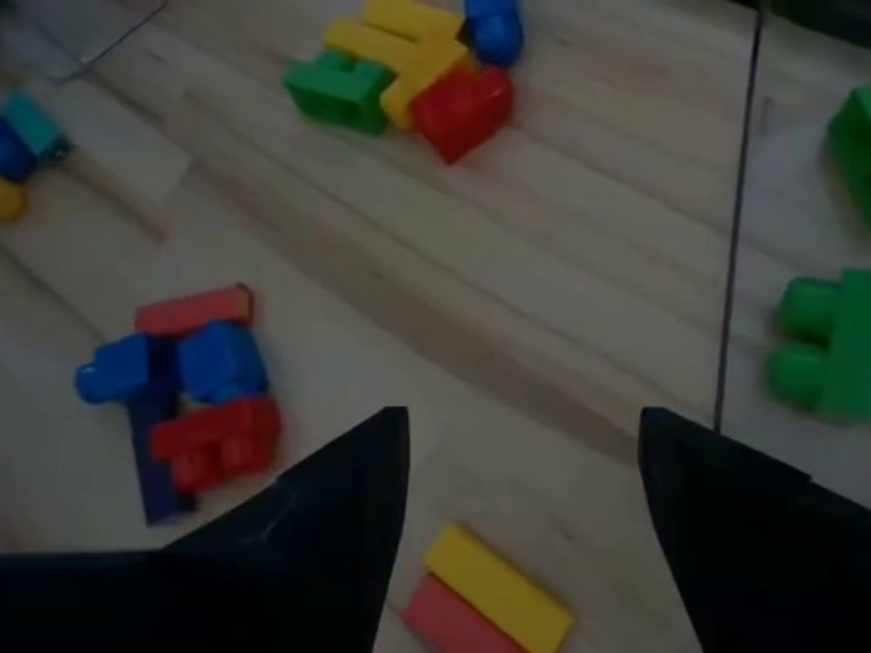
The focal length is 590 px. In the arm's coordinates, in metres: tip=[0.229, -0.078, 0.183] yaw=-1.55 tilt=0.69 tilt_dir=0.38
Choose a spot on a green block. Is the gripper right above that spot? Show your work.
Green block: at (833, 311)
Going straight down, the gripper lands at: (608, 476)
Gap right in the picture: about 0.103 m
Gap up in the picture: about 0.069 m
Picture right, in the arm's axes = (cos(yaw), sin(yaw)) = (cos(-1.55), sin(-1.55)) = (0.021, -1.000)
Picture up, in the arm's axes = (-sin(yaw), cos(yaw)) = (1.000, 0.021)
Move = gap right * picture right + gap up * picture up = 0.103 * (0.021, -1.000) + 0.069 * (1.000, 0.021) = (0.071, -0.102) m
Goal = tip + move = (0.229, -0.078) + (0.071, -0.102) = (0.300, -0.180) m
Distance to move = sqrt(0.071^2 + (-0.102)^2) = 0.124 m
Lined up (within 0.02 m)? 0.124 >= 0.02, so no
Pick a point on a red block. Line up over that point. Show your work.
Red block: at (461, 109)
Going straight down, the gripper lands at: (608, 476)
Gap right in the picture: about -0.068 m
Gap up in the picture: about 0.203 m
Picture right, in the arm's axes = (cos(yaw), sin(yaw)) = (cos(-1.55), sin(-1.55)) = (0.021, -1.000)
Picture up, in the arm's axes = (-sin(yaw), cos(yaw)) = (1.000, 0.021)
Move = gap right * picture right + gap up * picture up = -0.068 * (0.021, -1.000) + 0.203 * (1.000, 0.021) = (0.202, 0.072) m
Goal = tip + move = (0.229, -0.078) + (0.202, 0.072) = (0.431, -0.006) m
Distance to move = sqrt(0.202^2 + 0.072^2) = 0.214 m
Lined up to begin with (within 0.02 m)? 0.214 >= 0.02, so no
